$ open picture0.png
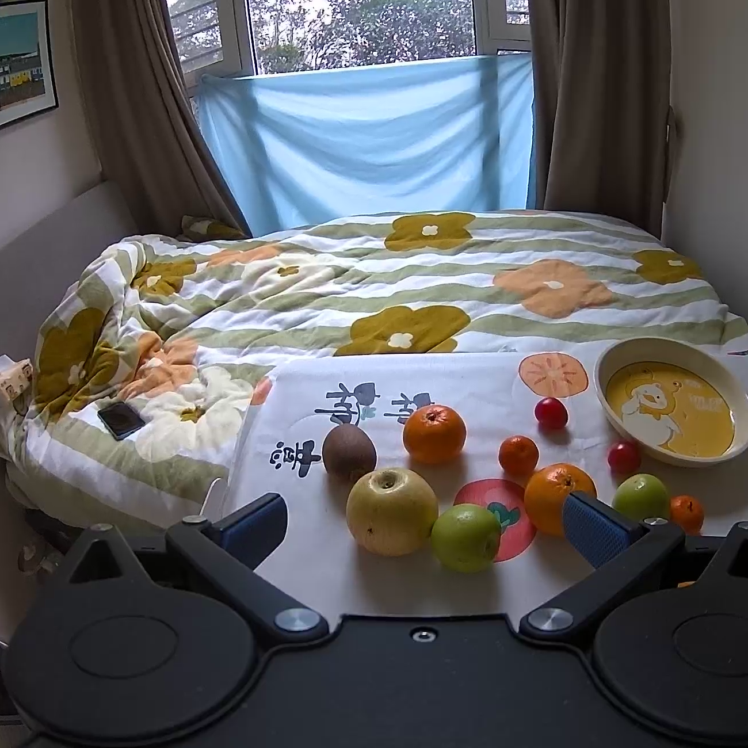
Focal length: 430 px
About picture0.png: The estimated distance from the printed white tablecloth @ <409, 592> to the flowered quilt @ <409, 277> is 89cm.
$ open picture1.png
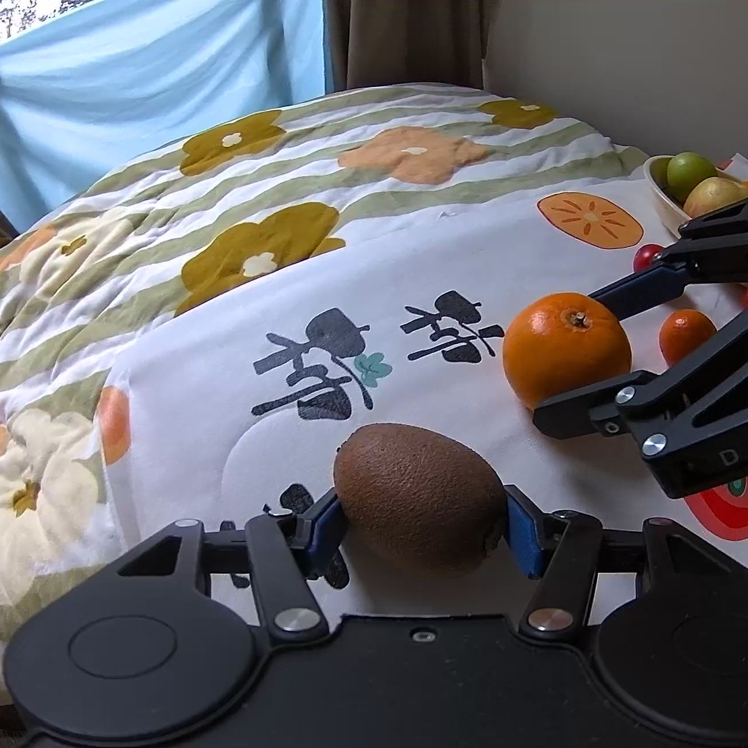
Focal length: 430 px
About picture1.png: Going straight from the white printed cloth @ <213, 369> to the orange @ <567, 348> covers 17cm.
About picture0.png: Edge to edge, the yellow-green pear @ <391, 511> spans 7cm.
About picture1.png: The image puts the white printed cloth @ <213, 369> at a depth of 21cm.
